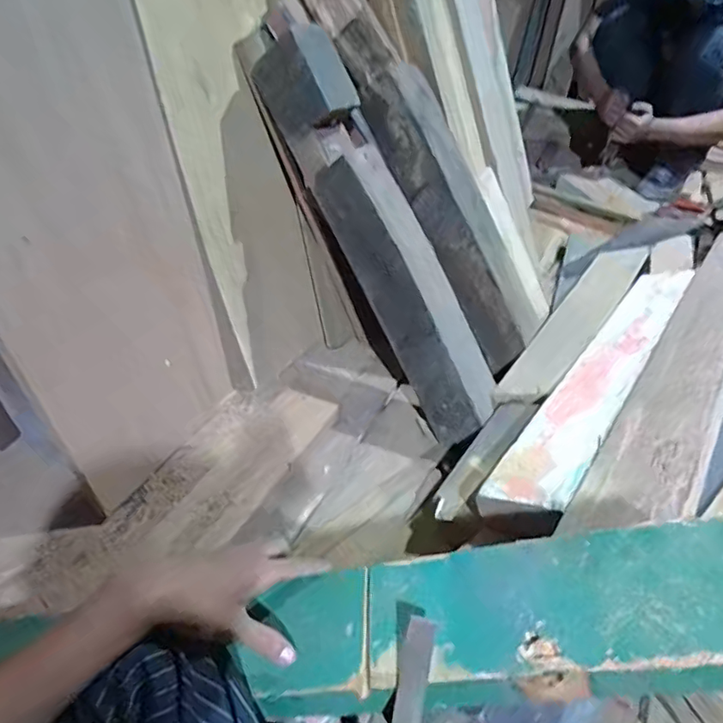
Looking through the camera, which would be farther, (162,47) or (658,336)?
(658,336)

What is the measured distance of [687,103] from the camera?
4.708 feet

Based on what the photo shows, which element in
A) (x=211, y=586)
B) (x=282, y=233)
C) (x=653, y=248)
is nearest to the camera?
(x=211, y=586)

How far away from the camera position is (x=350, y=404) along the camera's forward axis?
1.018m

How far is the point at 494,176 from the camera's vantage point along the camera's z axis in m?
1.094

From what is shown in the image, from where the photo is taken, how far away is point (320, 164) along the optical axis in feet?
2.732

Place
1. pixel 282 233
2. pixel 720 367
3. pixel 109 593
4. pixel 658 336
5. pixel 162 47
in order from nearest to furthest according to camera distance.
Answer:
pixel 109 593, pixel 162 47, pixel 720 367, pixel 658 336, pixel 282 233

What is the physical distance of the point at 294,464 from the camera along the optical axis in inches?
34.37

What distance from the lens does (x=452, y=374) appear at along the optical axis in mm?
883

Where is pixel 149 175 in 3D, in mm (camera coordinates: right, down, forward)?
(-264, -232, 684)

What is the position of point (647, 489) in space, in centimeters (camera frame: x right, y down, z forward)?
(29.7, 13.4, 57.2)

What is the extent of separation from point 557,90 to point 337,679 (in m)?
2.068

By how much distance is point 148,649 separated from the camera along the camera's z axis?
38.3cm

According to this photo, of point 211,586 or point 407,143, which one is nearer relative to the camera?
point 211,586

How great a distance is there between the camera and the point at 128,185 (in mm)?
668

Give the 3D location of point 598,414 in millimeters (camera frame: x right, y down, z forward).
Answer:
(313, 70, 723)

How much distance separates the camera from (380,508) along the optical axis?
869mm

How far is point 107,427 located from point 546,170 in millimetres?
1436

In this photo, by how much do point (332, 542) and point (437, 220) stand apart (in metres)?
0.561

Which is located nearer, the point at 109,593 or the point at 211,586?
the point at 109,593

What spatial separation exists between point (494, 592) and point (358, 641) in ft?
0.381

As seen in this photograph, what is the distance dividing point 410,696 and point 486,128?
1.004m

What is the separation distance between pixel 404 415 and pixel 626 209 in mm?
933
